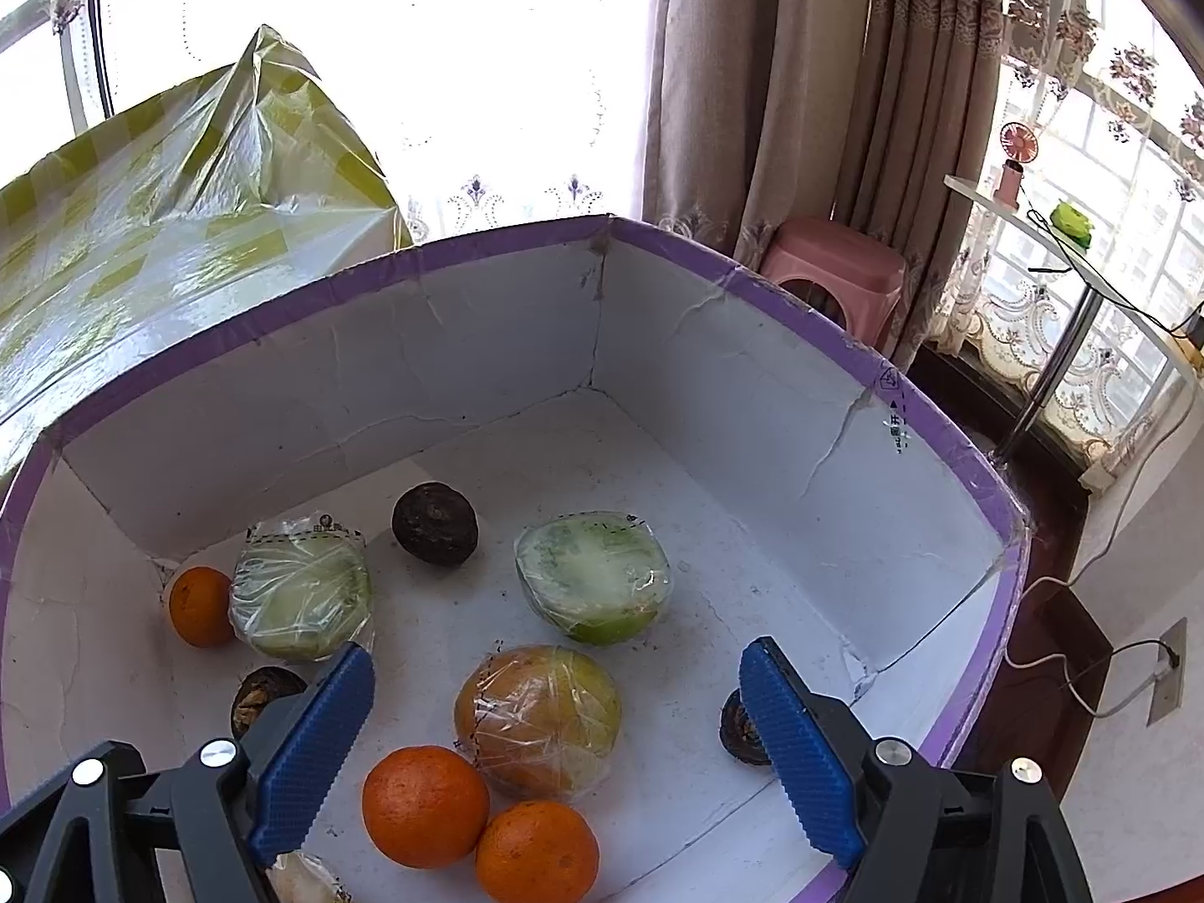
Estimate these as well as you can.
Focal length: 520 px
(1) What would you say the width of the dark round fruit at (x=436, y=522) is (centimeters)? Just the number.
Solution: 4.2
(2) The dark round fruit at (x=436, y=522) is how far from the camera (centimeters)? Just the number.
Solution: 22.4
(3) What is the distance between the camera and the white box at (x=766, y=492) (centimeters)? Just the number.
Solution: 23.5
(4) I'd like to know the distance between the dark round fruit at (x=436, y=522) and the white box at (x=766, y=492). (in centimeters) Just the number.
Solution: 15.5
